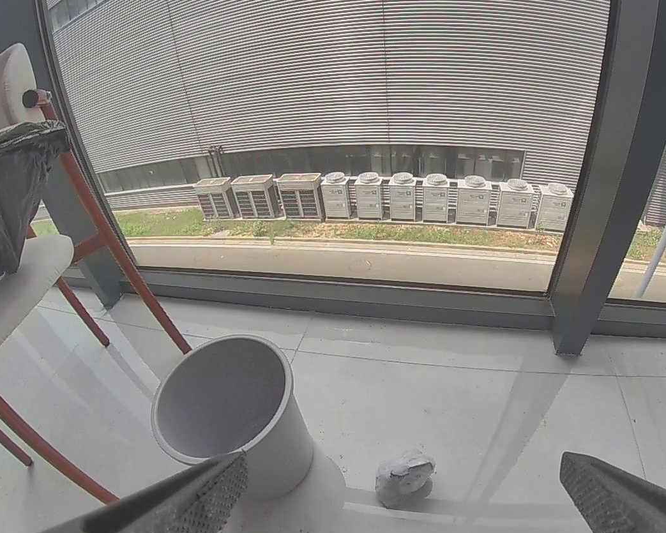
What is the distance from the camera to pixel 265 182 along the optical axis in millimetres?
818

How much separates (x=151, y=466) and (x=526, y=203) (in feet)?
3.26

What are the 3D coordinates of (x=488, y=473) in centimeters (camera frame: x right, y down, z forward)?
(26.7, 37.4, 48.0)

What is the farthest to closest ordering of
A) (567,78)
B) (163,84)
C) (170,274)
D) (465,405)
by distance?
(170,274) > (163,84) > (465,405) > (567,78)

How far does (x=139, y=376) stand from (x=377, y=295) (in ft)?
2.25

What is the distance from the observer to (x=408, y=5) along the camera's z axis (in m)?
0.51

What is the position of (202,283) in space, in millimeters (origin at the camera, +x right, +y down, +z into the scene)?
(-411, 49, 1036)

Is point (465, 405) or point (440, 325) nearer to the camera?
point (465, 405)

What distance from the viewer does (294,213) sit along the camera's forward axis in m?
0.85

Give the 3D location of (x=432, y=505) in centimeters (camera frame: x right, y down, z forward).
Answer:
(15.4, 40.8, 46.0)

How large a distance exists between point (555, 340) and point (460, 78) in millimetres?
621

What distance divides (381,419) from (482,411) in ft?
0.69

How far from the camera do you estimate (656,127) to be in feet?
1.01

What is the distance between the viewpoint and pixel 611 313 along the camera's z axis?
2.095ft

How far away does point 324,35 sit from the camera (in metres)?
0.60

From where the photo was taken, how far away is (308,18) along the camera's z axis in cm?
59.6

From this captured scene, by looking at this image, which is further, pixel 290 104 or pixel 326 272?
pixel 326 272

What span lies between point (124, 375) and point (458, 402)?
877 mm

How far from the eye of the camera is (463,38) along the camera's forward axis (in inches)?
19.94

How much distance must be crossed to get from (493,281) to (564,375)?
29.0 cm

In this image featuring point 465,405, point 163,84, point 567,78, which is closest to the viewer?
point 567,78

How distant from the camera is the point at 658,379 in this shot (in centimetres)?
50.9
